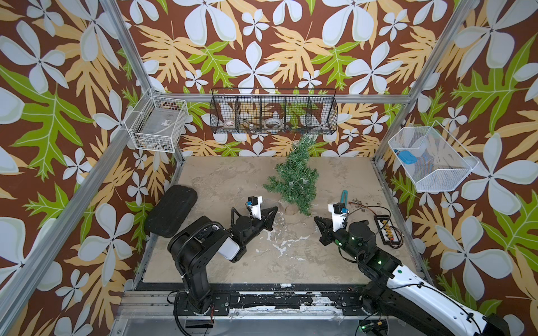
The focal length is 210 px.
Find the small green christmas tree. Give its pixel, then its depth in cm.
(295, 183), 78.4 cm
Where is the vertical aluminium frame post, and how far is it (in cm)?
(407, 106), 97.7 cm
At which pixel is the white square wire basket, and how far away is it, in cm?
(158, 123), 87.5 cm
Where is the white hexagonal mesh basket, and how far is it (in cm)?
(442, 163), 80.0 cm
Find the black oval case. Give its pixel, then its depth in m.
(167, 216), 0.911 m
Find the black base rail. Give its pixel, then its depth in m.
(331, 298), 0.772 m
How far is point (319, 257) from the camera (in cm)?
87.3
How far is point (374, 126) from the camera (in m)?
1.109
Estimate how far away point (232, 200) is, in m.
1.055
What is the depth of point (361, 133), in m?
1.137
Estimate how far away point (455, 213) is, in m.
0.735
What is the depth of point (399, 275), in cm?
53.4
